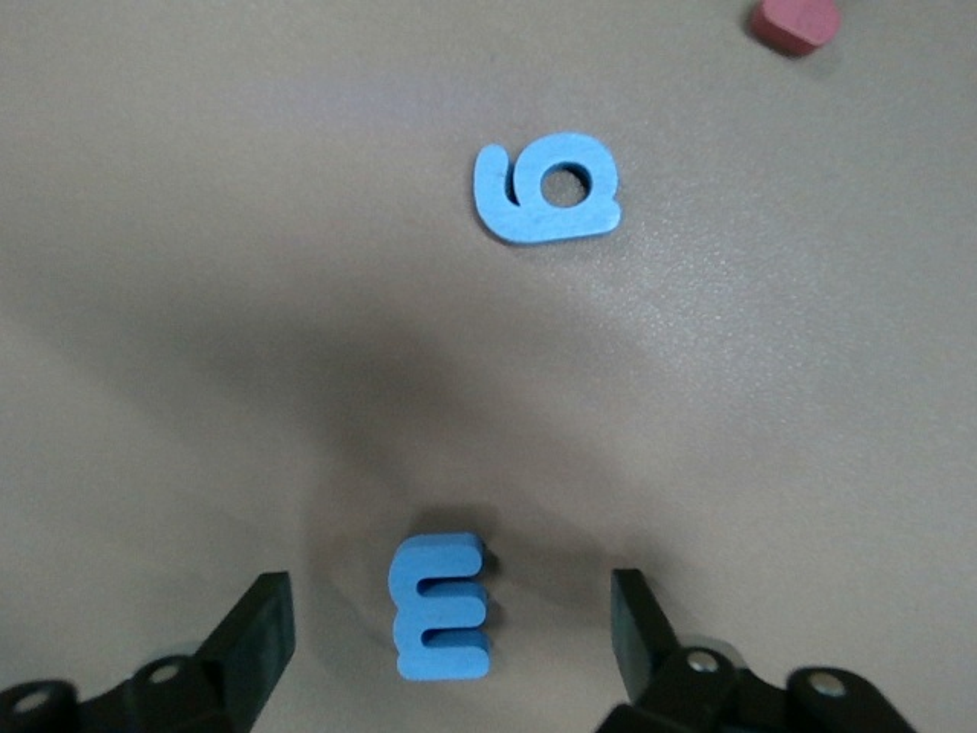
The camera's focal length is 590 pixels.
the small blue letter at pixel [527, 220] span (inches) = 1.3
gripper opening for the small blue letter at pixel [527, 220] (inches) = 0.9
